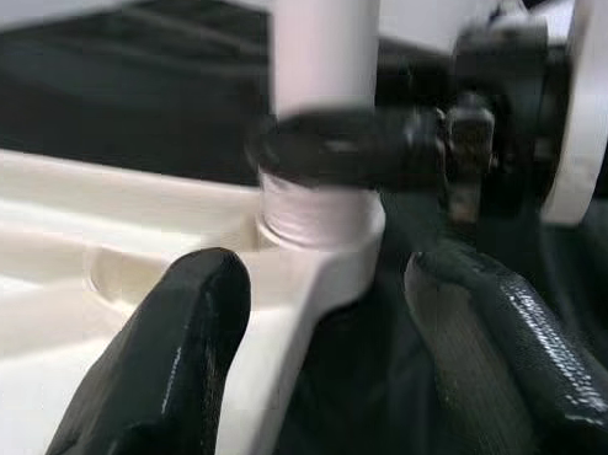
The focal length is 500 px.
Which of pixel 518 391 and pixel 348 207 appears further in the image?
pixel 348 207

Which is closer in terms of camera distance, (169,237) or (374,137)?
(374,137)

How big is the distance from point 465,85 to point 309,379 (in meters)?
0.111

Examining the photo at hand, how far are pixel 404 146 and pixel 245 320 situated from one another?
2.96 inches

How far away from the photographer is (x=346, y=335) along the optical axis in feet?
0.653

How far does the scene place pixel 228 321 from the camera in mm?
81

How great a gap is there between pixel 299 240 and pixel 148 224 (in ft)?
0.243

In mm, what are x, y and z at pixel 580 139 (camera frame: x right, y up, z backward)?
(73, 23, -134)

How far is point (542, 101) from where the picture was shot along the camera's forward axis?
13.9 cm

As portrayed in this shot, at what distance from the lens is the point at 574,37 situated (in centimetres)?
13.0

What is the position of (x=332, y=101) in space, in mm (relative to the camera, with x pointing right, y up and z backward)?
(10, 42, -166)

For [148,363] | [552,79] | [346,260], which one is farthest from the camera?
[346,260]

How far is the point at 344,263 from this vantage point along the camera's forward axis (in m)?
0.196

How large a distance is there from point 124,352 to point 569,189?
0.416ft

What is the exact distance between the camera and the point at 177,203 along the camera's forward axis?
219 mm

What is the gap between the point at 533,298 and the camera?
7.0 centimetres

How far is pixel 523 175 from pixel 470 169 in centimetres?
1.6

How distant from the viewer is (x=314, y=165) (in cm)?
15.3

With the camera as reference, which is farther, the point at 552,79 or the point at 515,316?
the point at 552,79

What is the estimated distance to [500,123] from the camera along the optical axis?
144 mm

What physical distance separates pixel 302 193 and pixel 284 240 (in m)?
0.023

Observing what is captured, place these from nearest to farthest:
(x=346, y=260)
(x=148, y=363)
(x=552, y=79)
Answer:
(x=148, y=363)
(x=552, y=79)
(x=346, y=260)

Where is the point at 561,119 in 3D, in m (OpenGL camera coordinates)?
(0.070, 0.029, -0.138)
